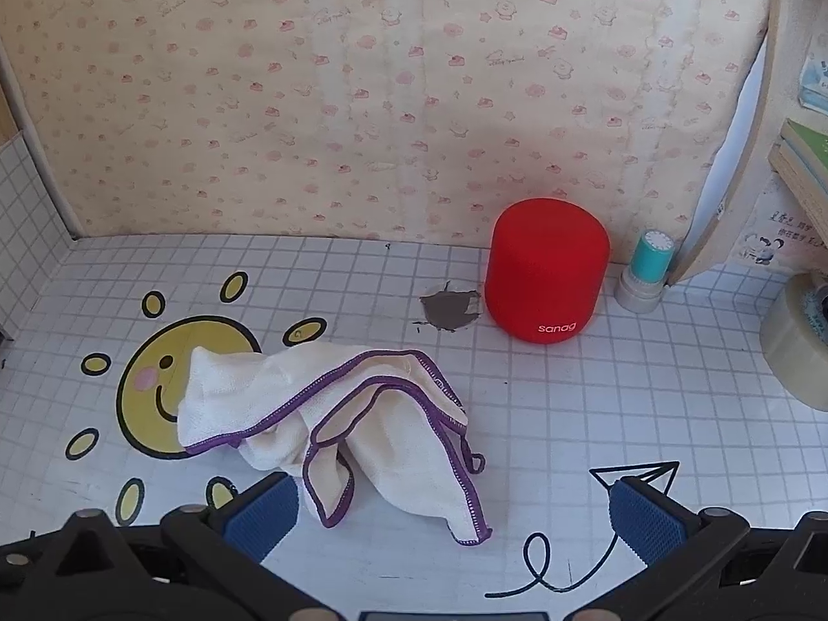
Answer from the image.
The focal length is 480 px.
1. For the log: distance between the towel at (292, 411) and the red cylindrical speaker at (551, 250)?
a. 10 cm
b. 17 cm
b
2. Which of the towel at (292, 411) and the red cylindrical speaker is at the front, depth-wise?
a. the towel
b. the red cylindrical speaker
a
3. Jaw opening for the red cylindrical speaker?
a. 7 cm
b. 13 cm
a
